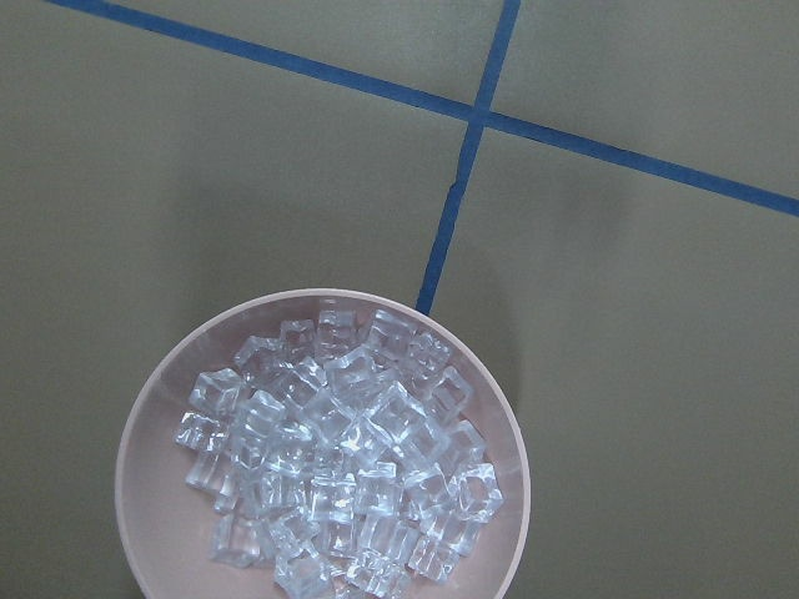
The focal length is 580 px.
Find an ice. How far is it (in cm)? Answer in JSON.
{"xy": [217, 389], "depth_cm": 32.4}
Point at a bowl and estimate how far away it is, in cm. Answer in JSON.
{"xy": [165, 518], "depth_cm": 31.3}
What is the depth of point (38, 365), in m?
0.376
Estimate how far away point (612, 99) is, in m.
0.364
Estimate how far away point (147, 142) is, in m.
0.369
